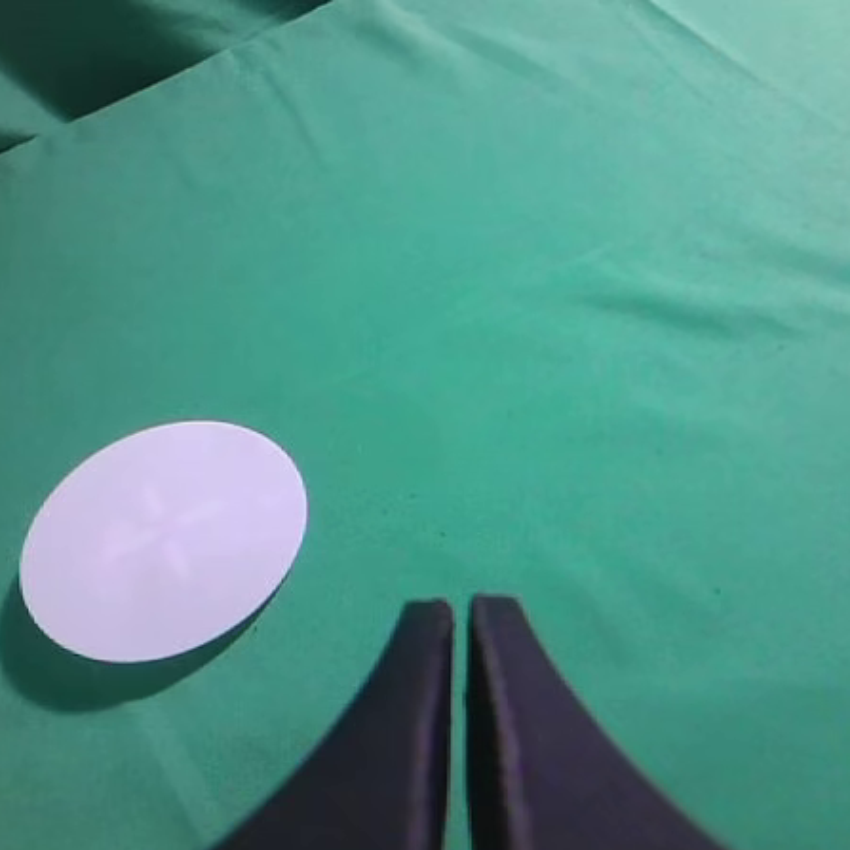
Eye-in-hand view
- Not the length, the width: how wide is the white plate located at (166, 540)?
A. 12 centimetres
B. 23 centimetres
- A.
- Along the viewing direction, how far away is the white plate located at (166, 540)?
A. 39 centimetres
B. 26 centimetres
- A.
